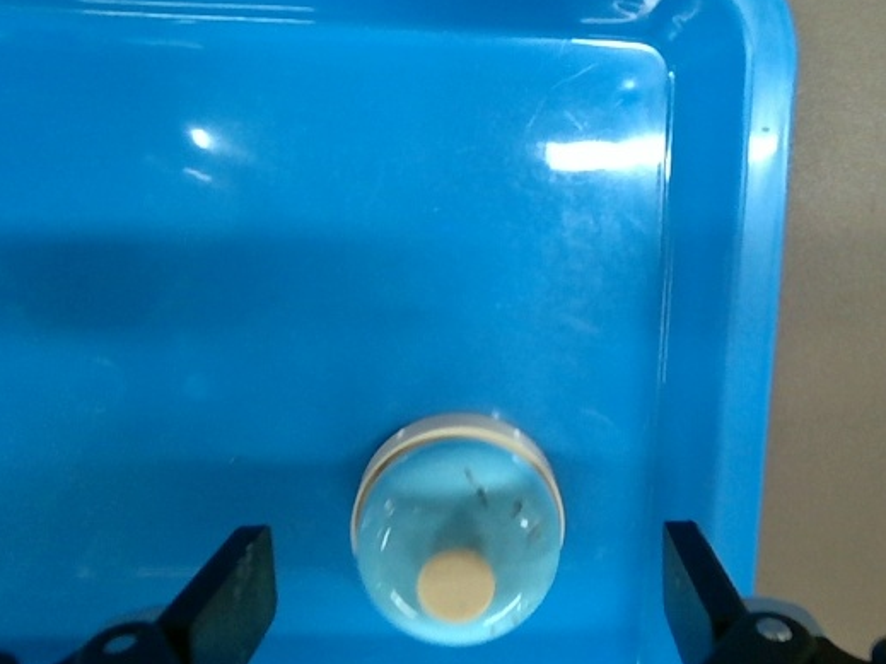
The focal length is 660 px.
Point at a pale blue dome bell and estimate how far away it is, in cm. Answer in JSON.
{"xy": [460, 550], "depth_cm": 17.2}
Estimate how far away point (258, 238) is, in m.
0.198
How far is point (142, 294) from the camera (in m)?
0.198
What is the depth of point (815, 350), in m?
0.215
